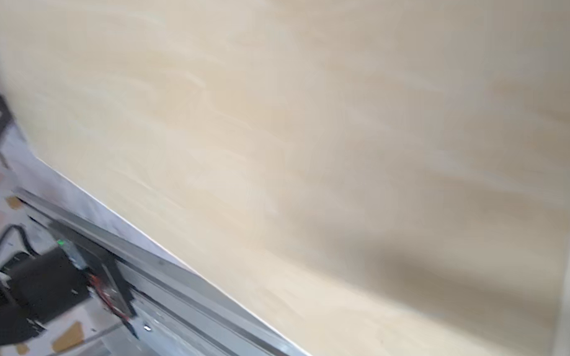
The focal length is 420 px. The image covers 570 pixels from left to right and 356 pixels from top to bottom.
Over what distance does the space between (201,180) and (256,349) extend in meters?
0.123

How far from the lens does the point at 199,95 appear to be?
0.394 ft

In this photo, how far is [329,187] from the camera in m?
0.098

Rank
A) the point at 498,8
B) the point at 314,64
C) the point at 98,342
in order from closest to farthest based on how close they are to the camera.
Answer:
the point at 498,8 < the point at 314,64 < the point at 98,342

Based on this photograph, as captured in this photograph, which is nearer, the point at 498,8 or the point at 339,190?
the point at 498,8

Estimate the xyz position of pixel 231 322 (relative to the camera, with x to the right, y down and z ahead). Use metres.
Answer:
(-0.030, 0.079, 0.246)

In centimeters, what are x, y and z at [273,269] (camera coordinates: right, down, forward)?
(-0.3, 3.0, 14.4)

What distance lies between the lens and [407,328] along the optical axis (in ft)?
0.362

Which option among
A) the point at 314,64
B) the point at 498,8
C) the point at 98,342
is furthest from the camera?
the point at 98,342

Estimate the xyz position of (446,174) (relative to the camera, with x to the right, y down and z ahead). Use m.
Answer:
(0.030, 0.000, 0.073)

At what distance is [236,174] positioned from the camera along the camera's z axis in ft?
0.418

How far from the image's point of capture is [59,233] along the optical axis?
1.652 ft

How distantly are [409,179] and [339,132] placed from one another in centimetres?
1.7

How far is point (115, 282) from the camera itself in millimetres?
407

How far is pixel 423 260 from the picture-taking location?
0.299 ft

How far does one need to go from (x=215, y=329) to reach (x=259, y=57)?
0.215 meters

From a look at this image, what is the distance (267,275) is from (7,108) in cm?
35.5

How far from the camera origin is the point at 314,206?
4.23 inches

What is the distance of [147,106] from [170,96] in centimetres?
2.2

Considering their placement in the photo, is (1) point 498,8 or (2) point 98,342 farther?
(2) point 98,342

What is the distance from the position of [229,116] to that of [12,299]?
0.415 metres

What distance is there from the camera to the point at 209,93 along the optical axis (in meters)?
0.116

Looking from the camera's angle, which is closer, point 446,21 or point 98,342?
point 446,21
